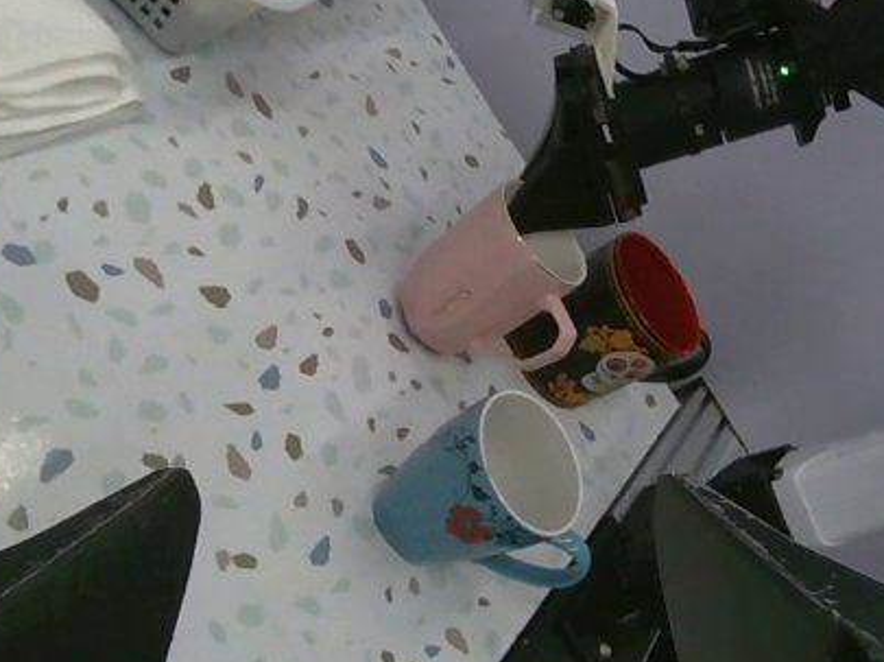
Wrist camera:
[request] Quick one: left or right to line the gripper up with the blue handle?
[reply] Right.
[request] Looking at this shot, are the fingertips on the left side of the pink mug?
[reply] Yes.
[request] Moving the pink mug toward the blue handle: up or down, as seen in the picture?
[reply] Down.
